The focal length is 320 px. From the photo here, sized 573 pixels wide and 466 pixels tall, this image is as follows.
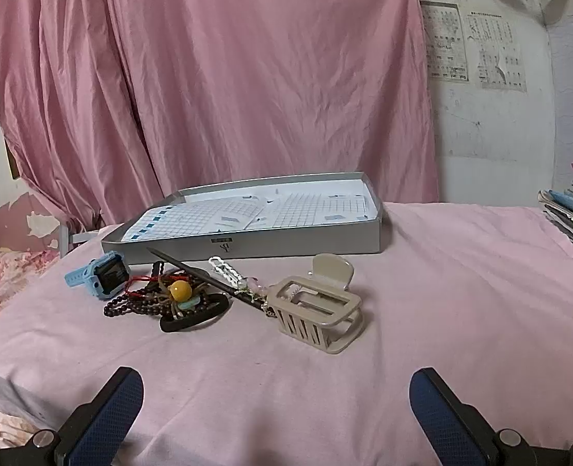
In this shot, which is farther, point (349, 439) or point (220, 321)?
point (220, 321)

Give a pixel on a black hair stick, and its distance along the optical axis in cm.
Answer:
[205, 277], 27.3 cm

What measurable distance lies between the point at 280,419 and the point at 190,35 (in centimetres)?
113.1

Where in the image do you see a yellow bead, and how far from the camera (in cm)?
[179,290], 24.1 cm

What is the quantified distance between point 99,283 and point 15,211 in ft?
6.197

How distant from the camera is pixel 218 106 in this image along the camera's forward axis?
970mm

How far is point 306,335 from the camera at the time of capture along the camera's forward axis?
0.656 feet

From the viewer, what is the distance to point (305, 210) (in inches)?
17.87

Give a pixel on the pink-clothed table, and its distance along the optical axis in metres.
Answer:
[463, 308], 0.216 metres

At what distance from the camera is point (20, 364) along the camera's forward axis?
198mm

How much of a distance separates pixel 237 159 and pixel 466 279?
88.1cm

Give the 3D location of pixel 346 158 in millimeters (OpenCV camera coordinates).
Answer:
(178, -225, 919)

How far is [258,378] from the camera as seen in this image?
178mm

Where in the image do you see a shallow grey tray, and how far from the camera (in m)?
(282,243), 0.326 m

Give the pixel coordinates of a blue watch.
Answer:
(101, 277)

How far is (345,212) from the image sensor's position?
436mm

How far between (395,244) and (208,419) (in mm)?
258

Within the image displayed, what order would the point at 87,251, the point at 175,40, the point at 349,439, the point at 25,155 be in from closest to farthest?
the point at 349,439
the point at 87,251
the point at 175,40
the point at 25,155

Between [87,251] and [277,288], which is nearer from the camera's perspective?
[277,288]

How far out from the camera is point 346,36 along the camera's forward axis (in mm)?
778

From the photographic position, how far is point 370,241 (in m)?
0.312

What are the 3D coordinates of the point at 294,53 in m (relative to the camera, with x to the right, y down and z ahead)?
(0.027, -0.529, 0.824)
